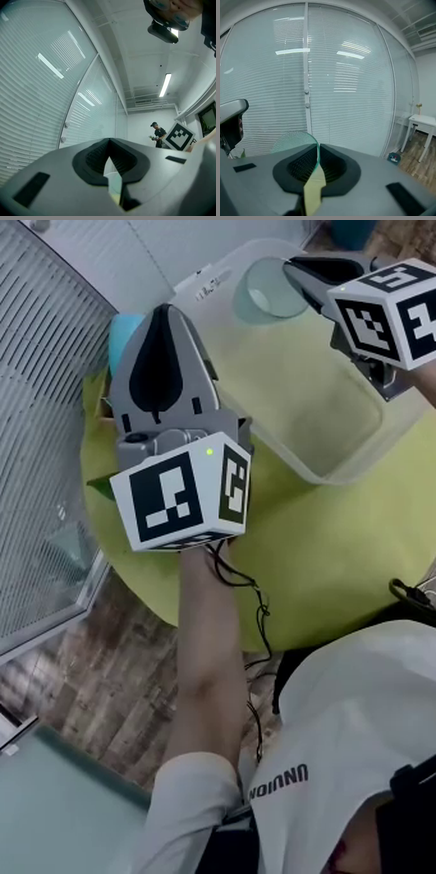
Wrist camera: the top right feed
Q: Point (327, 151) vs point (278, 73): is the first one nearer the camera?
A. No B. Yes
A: B. Yes
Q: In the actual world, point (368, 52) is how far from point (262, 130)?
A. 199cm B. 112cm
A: B. 112cm
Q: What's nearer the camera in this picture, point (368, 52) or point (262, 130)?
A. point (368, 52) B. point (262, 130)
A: B. point (262, 130)
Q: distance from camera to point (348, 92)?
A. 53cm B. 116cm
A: A. 53cm
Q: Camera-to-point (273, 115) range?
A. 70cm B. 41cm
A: B. 41cm
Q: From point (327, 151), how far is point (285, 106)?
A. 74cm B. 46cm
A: B. 46cm
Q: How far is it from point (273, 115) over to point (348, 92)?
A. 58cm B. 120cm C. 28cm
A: A. 58cm
